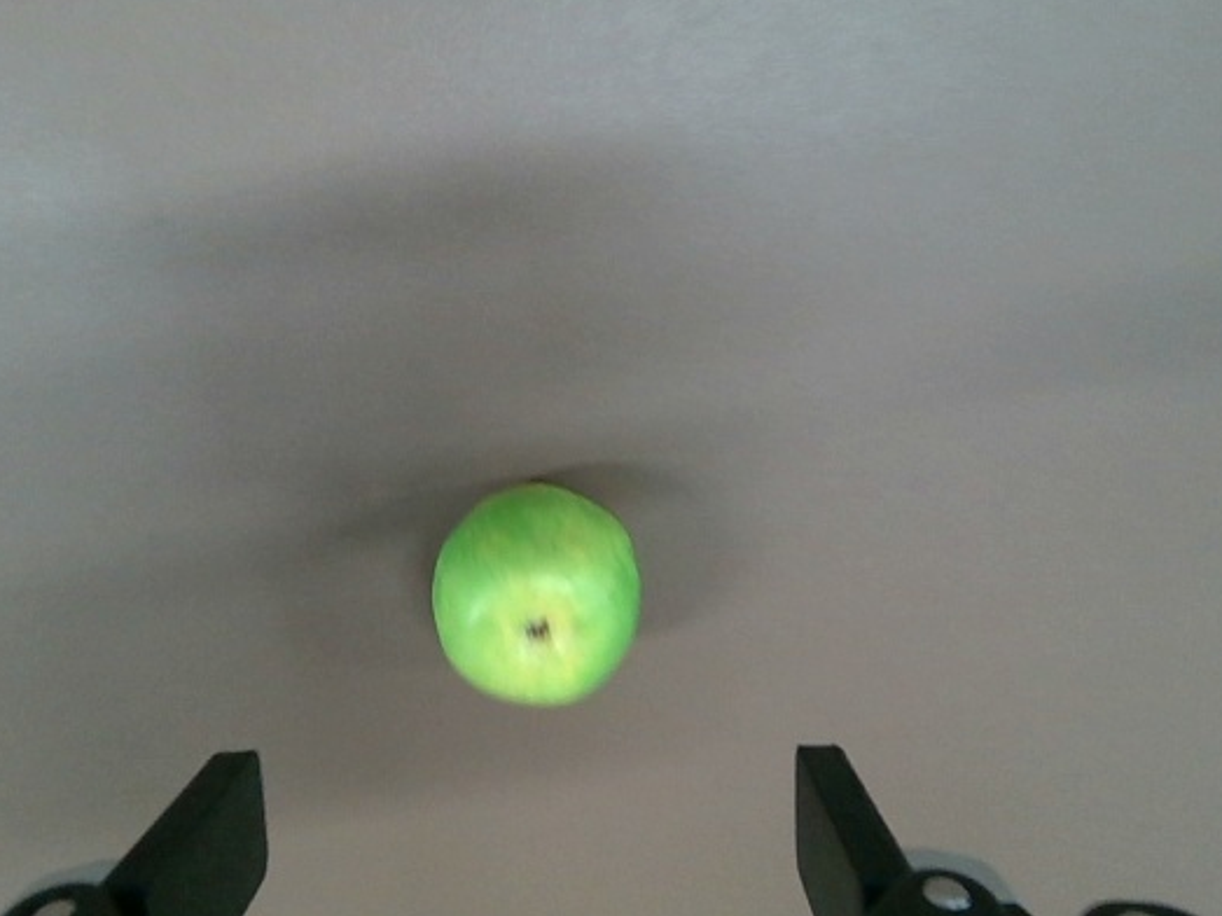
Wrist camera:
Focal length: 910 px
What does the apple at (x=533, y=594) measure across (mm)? 75 mm
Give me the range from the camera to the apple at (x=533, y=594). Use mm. 315 mm
